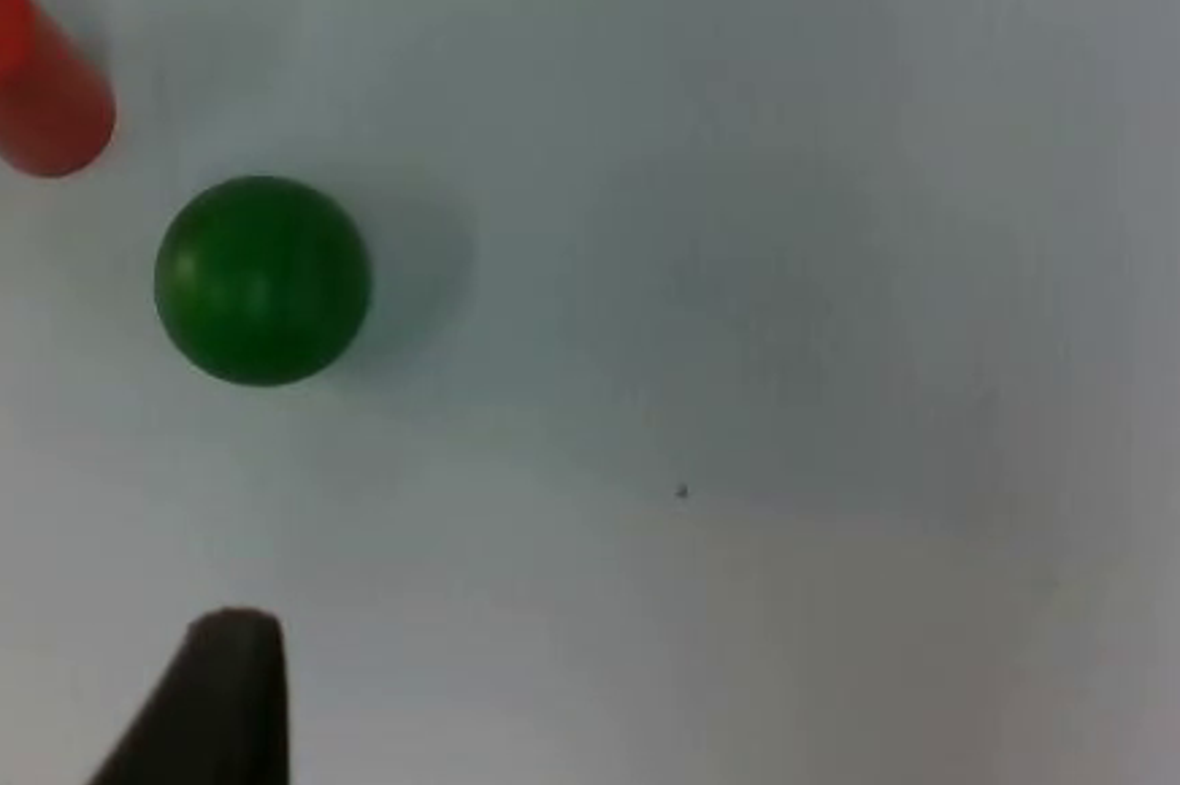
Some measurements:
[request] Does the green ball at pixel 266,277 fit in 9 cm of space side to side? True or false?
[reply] True.
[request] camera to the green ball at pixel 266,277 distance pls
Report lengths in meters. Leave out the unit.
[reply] 0.321
